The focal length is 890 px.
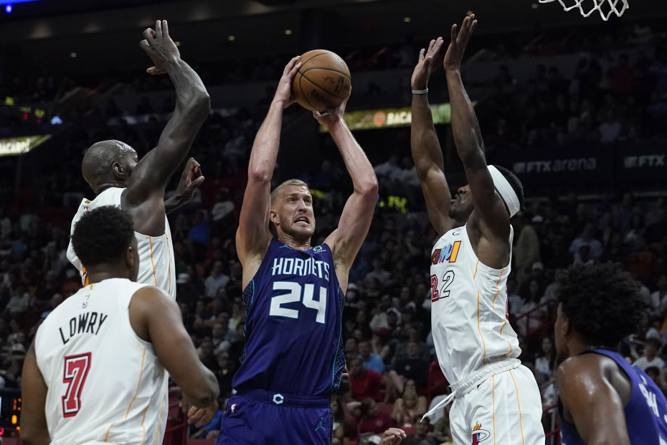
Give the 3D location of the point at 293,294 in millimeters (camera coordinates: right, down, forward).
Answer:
(-194, 351, 4351)

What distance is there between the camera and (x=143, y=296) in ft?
11.1

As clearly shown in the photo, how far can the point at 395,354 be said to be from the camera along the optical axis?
37.1 feet

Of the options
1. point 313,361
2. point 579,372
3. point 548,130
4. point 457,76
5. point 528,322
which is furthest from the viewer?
point 548,130

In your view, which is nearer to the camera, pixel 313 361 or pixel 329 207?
pixel 313 361

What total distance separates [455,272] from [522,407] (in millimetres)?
836

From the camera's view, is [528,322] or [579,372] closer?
[579,372]

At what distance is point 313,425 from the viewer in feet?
13.7

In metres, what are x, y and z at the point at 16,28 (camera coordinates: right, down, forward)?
(-8.54, -5.23, 24.11)

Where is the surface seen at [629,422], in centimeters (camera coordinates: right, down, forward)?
(97, 66, 293)

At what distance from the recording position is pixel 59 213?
19499 mm

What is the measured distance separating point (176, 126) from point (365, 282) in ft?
30.6

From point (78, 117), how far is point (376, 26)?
8222 mm

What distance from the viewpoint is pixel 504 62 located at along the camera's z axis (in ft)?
61.8

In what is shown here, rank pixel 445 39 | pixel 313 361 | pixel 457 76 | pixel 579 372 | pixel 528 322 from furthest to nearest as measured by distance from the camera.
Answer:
pixel 445 39, pixel 528 322, pixel 457 76, pixel 313 361, pixel 579 372

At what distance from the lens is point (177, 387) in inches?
451

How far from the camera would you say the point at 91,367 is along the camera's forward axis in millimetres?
3349

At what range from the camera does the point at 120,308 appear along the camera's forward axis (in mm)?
3376

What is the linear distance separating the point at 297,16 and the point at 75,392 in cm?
1950

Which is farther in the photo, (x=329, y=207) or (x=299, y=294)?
(x=329, y=207)

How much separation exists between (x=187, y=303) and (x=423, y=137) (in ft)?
31.9

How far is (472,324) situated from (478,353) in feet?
0.55

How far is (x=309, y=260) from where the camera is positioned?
4492 mm
